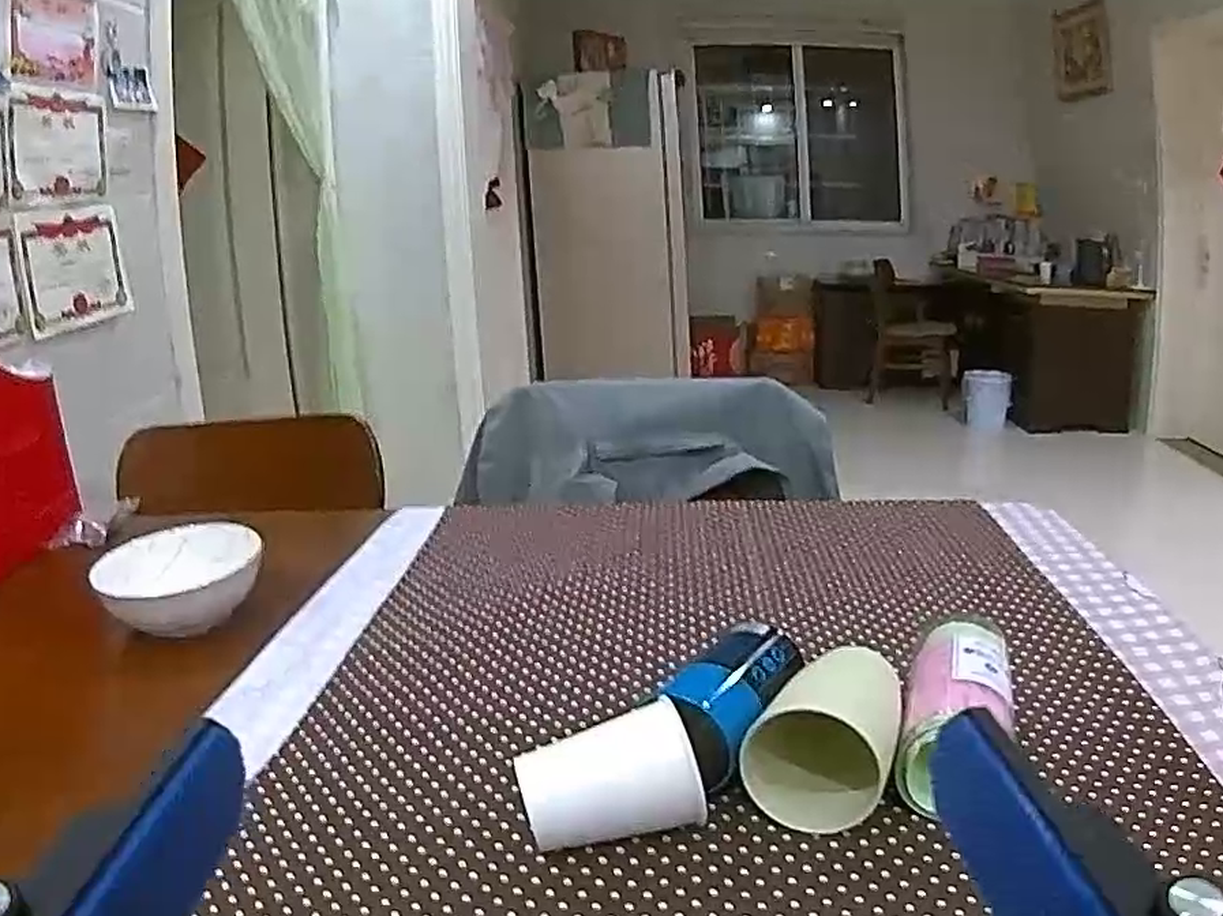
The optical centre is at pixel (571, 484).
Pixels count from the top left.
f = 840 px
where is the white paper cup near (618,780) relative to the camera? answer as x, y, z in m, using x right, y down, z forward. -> (0.018, 0.146, 0.401)
